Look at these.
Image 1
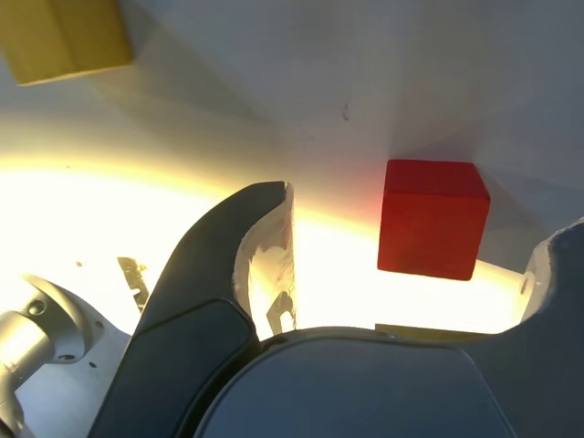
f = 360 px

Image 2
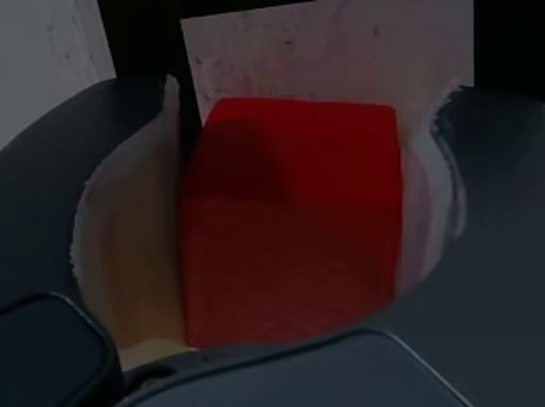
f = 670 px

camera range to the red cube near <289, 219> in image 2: 11.9 centimetres
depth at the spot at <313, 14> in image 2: 14.0 centimetres
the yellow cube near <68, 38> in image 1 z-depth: 15.9 centimetres
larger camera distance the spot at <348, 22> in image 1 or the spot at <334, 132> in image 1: the spot at <334, 132> in image 1
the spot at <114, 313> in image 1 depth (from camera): 30.6 centimetres
